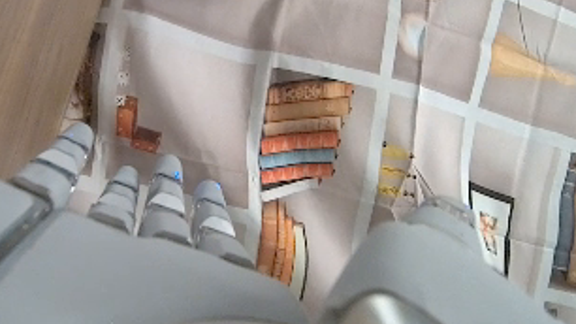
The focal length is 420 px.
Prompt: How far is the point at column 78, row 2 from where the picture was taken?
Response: 38.1 cm.

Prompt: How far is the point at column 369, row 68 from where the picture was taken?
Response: 55.6 cm.

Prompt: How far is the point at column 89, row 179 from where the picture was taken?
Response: 47.1 cm.

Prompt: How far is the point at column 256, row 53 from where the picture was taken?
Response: 53.6 cm.

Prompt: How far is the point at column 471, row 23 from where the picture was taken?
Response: 60.6 cm.

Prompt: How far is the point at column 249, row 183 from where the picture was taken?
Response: 52.2 cm.

